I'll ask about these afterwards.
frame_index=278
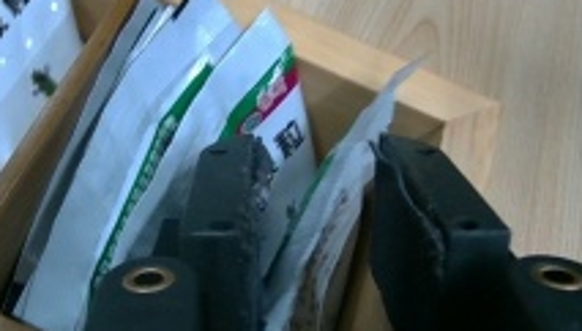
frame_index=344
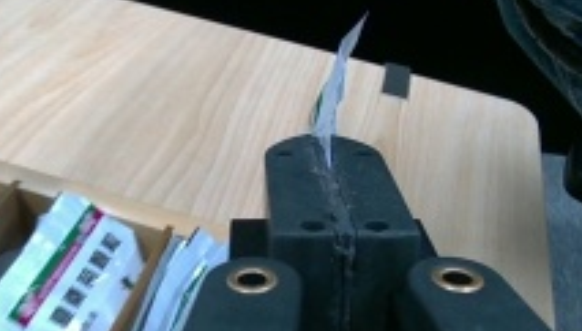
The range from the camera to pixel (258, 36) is 52.3cm.
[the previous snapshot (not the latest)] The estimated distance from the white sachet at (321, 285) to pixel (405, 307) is 1.9cm.
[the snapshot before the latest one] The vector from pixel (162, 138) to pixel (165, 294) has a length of 3.9cm.
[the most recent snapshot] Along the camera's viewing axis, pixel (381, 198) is 10.1cm out.
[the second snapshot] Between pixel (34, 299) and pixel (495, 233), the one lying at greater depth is pixel (495, 233).
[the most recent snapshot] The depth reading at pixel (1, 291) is 20.1cm.
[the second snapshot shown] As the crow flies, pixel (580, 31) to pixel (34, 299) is 24.7cm.
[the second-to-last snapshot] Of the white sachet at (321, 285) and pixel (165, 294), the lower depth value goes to pixel (165, 294).
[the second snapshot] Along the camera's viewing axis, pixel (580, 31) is 26.1cm out.
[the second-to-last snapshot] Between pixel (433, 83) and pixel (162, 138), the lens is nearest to pixel (162, 138).
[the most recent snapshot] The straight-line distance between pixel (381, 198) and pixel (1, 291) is 15.9cm.
